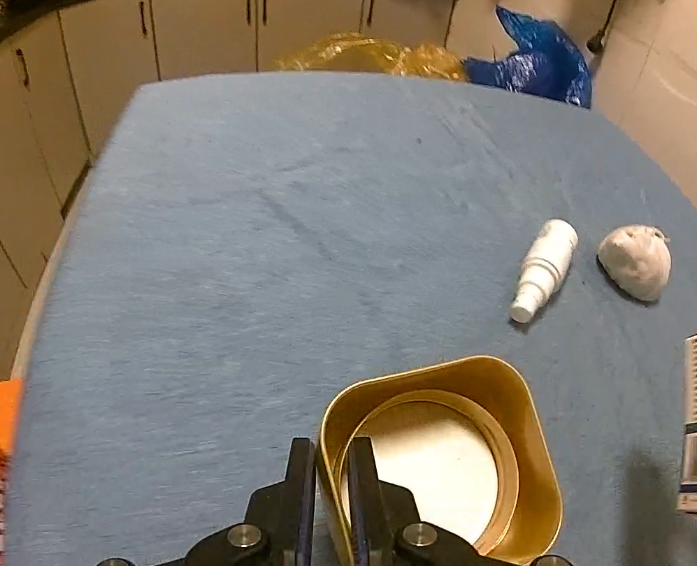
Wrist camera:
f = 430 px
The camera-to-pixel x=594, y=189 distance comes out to 398 mm.
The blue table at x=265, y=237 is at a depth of 280 mm.
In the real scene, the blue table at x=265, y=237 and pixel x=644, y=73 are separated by 798 mm, point to point.
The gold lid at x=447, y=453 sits 124 mm from the camera.
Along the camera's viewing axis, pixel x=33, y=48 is 947 mm out.
